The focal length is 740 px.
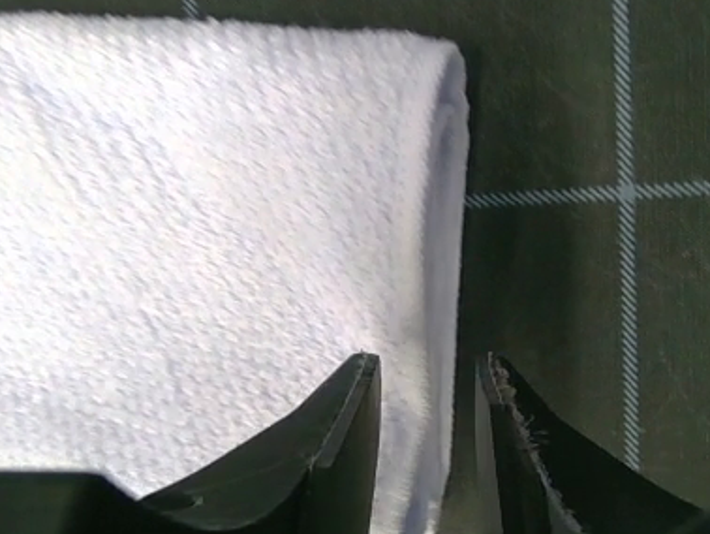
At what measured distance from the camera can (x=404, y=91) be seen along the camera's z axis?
160mm

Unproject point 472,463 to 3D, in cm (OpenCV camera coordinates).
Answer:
(3.0, 5.0, 18.4)

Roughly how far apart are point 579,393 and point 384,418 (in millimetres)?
47

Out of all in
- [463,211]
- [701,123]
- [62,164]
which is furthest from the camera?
[62,164]

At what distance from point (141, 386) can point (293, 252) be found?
0.186 ft

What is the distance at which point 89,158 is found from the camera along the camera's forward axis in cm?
19.1

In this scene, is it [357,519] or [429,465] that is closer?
[357,519]

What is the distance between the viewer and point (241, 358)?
18.4 cm

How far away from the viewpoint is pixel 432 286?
16.0cm

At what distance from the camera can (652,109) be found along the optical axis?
0.154 metres

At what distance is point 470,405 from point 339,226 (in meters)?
0.056

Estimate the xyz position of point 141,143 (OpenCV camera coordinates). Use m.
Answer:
(-0.051, -0.030, 0.186)

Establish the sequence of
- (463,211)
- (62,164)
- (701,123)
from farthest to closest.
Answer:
(62,164)
(463,211)
(701,123)

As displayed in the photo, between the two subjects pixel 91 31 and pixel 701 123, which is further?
pixel 91 31

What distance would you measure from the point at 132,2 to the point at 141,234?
0.198 feet

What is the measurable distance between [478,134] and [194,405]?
9.7 cm

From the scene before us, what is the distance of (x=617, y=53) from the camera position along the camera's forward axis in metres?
0.155

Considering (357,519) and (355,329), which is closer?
(357,519)

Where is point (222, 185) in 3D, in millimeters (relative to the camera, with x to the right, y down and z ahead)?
(-31, -19, 179)

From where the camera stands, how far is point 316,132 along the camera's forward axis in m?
0.170

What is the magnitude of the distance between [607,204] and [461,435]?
6.9cm

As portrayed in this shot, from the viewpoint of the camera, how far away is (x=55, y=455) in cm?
20.8

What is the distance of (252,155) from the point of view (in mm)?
176
